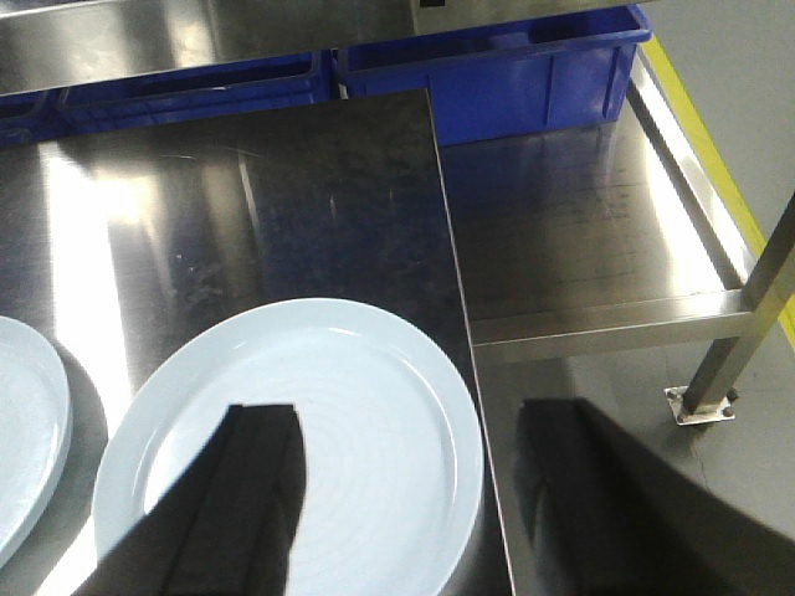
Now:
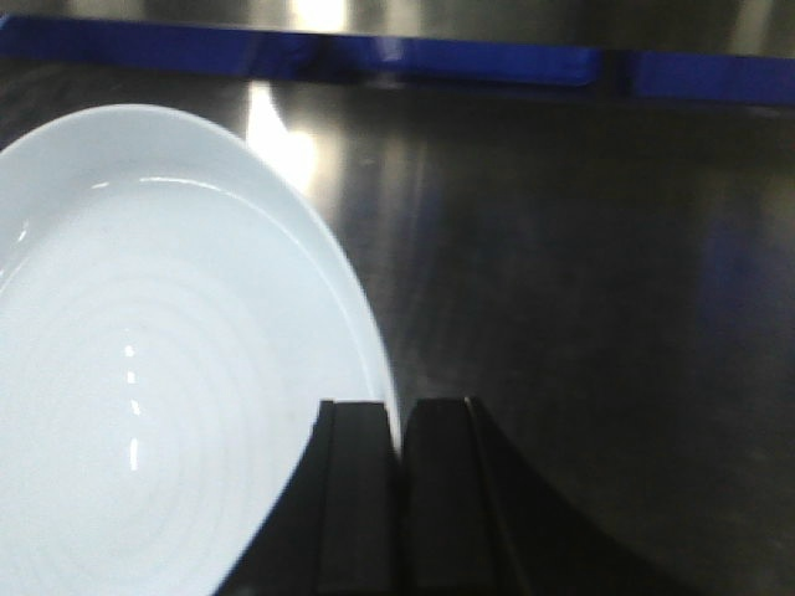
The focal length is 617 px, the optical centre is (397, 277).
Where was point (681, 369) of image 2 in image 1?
[276, 253]
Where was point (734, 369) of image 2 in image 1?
[310, 243]
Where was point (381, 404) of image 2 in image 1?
on the gripper
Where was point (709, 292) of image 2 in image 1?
[295, 205]
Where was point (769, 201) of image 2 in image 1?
[332, 145]
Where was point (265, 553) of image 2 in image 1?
on the gripper
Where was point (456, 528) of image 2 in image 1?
on the gripper
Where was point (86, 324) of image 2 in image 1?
out of view
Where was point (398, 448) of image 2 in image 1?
on the gripper
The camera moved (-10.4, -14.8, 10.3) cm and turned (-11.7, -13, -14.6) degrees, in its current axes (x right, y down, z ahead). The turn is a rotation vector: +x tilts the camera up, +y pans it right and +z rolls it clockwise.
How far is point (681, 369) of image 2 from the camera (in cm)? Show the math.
Same point in image 1: (276, 253)
Lens distortion: small
With the camera's turn undone = (276, 253) rotated by (11.7, 13, 14.6) degrees = (441, 114)
Parallax in y = 114 - 369 = -255 px
Pixels from centre = 114 - 277 = -163 px
Depth = (focal length * move down - pixels from centre * move ahead) / parallax = (617 * (-14.8) - (-163) * 10.3) / (-255) = (-9131.6 - (-1678.9)) / (-255) = -7452.7 / (-255) = 29.2 cm
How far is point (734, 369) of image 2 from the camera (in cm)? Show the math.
Same point in image 1: (310, 243)
Lens distortion: small
With the camera's turn undone = (310, 243) rotated by (11.7, 13, 14.6) degrees = (477, 111)
Parallax in y = 111 - 369 = -258 px
Pixels from centre = 111 - 277 = -166 px
Depth = (focal length * move down - pixels from centre * move ahead) / parallax = (617 * (-14.8) - (-166) * 10.3) / (-258) = (-9131.6 - (-1709.8)) / (-258) = -7421.8 / (-258) = 28.8 cm
